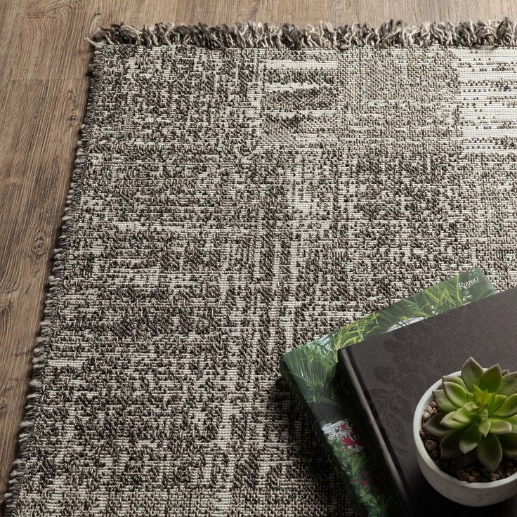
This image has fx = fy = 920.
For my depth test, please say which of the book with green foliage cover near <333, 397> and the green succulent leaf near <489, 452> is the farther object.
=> I'd go with the book with green foliage cover.
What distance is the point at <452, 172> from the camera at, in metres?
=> About 1.214 m from the camera.
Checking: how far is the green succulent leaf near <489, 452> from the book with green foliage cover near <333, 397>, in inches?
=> Around 9.5 in.
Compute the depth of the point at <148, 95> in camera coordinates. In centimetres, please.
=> 128.4 cm or so.
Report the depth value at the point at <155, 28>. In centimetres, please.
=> Approximately 132.4 cm.
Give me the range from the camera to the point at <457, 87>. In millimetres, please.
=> Estimated at 1268 mm.
